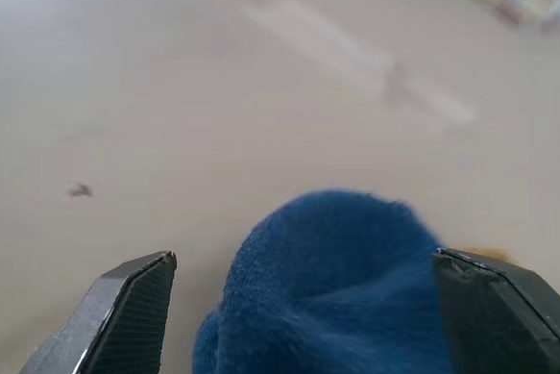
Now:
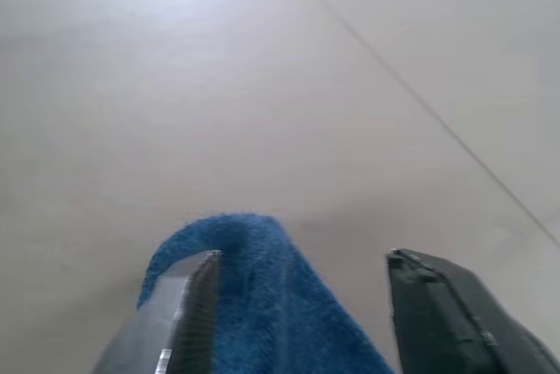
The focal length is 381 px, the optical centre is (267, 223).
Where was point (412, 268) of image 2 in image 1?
on the gripper
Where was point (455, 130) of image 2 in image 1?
out of view
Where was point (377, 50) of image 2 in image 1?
out of view
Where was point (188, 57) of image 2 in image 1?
out of view
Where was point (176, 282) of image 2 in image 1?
on the gripper
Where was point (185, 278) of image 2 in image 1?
on the gripper
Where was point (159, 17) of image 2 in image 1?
out of view
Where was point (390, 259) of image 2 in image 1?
on the gripper
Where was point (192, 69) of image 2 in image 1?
out of view
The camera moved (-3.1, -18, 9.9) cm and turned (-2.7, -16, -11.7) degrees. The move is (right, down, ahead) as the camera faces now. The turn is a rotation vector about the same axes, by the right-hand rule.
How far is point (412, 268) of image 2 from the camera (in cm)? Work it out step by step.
Match in image 1: it moves with the camera, so can't triangulate
Estimated depth ≈ 8.5 cm
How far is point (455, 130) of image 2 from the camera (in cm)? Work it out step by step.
Match in image 1: out of view, so can't triangulate
Estimated depth ≈ 23.0 cm
